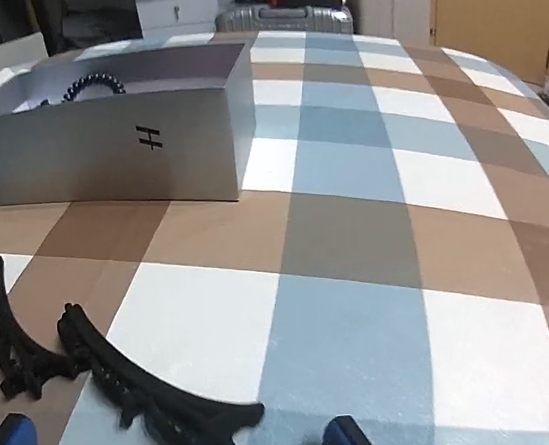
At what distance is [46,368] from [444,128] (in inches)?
12.20

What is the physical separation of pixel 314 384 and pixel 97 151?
159mm

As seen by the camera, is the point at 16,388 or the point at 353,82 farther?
the point at 353,82

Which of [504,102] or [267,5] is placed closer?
[504,102]

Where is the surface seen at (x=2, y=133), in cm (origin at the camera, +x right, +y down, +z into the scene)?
(-14.9, -5.9, 19.6)

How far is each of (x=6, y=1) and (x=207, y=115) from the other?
2.049 meters

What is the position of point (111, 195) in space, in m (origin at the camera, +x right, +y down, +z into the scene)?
(-0.091, -0.017, 0.223)

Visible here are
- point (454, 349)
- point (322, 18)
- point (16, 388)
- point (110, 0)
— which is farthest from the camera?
point (110, 0)

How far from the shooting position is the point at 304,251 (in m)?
0.190

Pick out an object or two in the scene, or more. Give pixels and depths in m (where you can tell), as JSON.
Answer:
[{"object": "grey open box", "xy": [103, 158], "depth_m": 0.207}, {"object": "dark bead bracelet", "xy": [92, 80]}]

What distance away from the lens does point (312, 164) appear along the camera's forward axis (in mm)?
252

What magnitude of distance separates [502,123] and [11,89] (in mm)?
405

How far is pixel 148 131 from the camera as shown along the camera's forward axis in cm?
19.7

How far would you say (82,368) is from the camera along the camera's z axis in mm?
137

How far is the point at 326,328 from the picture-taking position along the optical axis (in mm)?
156

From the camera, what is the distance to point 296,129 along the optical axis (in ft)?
0.948

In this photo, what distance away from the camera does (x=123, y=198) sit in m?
0.224

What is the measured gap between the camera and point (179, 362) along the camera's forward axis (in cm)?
14.2
